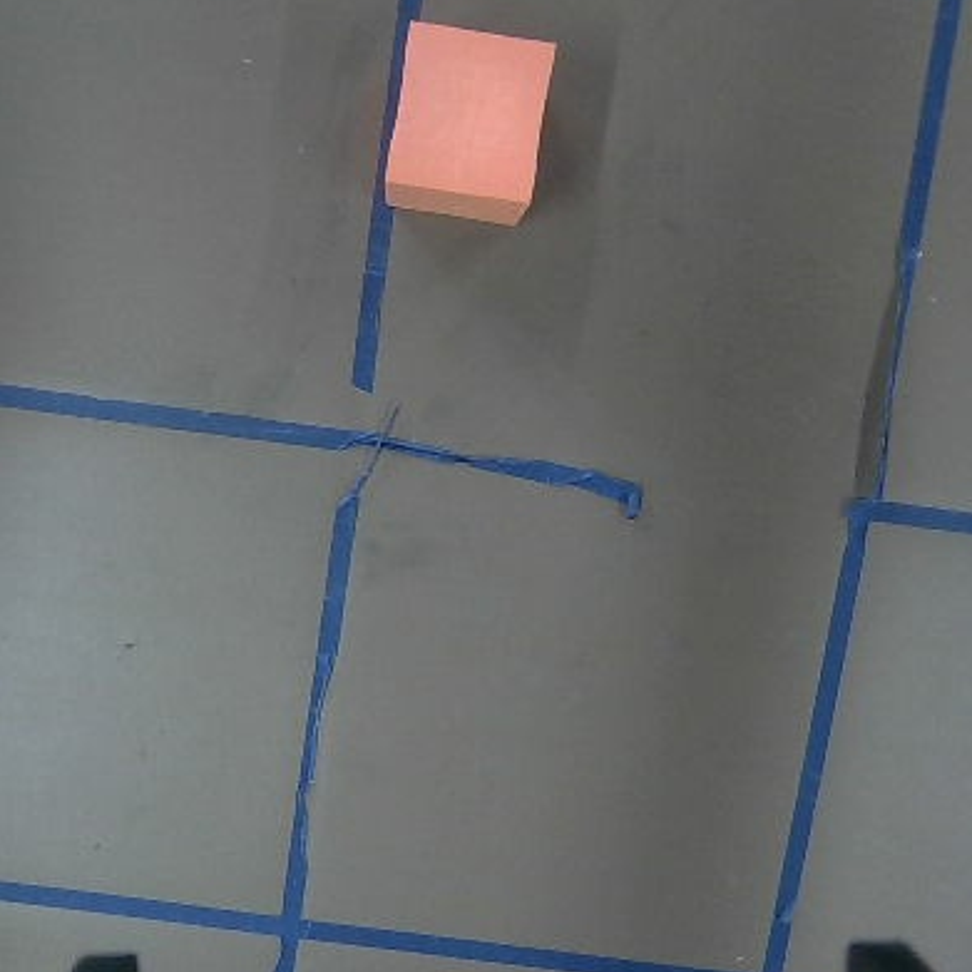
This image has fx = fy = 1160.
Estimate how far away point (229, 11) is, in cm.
51.3
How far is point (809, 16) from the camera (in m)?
0.51
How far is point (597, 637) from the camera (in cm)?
55.1
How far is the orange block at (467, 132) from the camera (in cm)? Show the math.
True size ≈ 7.3 cm
Edge pixels: (454, 216), (483, 34)
Apparent size = √((483 - 454)² + (216 - 34)²) = 184 px
Depth = focal length · true size / apparent size = 1160 · 7.3 / 184 = 46.0 cm
